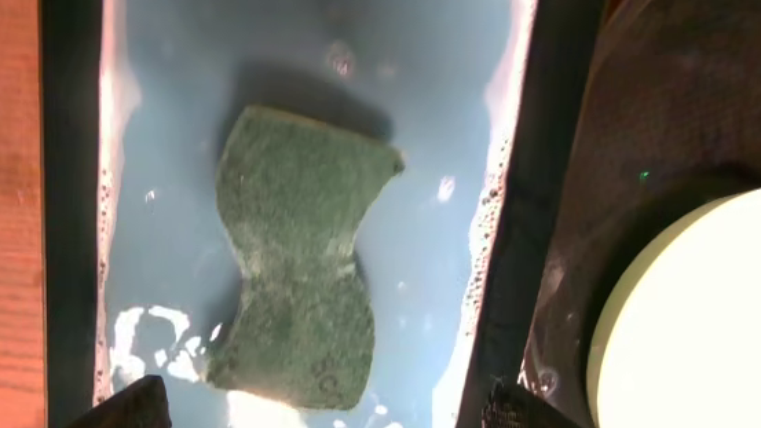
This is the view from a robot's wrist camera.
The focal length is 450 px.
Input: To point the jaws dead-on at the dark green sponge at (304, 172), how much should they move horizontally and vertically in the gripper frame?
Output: Left 8 mm and up 23 mm
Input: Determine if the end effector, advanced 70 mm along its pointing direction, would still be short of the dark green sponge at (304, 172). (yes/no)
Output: Yes
